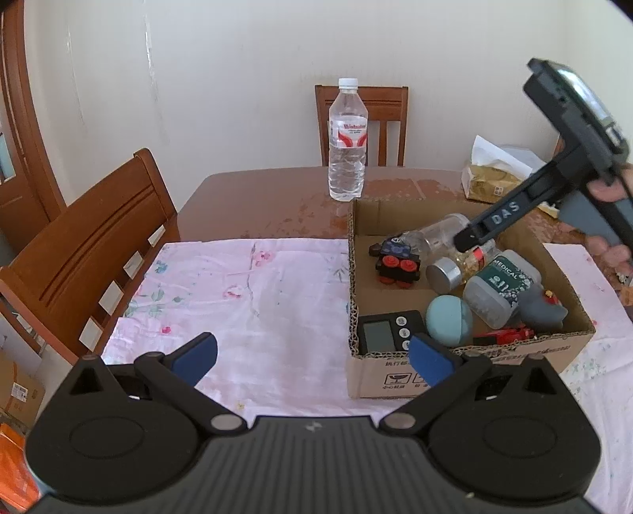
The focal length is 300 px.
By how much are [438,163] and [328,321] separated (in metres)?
1.244

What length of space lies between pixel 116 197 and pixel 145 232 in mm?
93

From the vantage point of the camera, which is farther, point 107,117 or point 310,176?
point 107,117

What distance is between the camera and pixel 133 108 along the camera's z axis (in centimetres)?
109.0

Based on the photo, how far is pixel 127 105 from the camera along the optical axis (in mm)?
1077

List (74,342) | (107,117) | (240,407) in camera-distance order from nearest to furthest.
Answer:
(240,407), (74,342), (107,117)

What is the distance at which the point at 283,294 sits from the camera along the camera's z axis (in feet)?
1.147

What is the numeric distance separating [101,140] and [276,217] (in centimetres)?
141.5

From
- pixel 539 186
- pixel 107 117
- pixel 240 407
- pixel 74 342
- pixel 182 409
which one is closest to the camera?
pixel 182 409

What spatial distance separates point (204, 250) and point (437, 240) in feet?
1.065

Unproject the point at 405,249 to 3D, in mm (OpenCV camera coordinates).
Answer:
(111, -19, 342)

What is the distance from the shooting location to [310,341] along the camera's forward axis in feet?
0.975

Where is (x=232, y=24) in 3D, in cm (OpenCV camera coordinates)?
(-33.1, -99.7, 88.1)

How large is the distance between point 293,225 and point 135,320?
280 mm

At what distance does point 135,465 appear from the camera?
1.55 inches

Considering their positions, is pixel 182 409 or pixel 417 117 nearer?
pixel 182 409

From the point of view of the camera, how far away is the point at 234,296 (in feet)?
1.149

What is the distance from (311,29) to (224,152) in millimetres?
686

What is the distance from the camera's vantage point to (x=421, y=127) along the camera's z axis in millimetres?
1162

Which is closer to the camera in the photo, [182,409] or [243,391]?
[182,409]

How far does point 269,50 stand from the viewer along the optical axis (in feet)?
3.171

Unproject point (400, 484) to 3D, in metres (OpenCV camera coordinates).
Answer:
(0.016, 0.039, 0.040)

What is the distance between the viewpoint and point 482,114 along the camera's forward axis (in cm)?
107.9
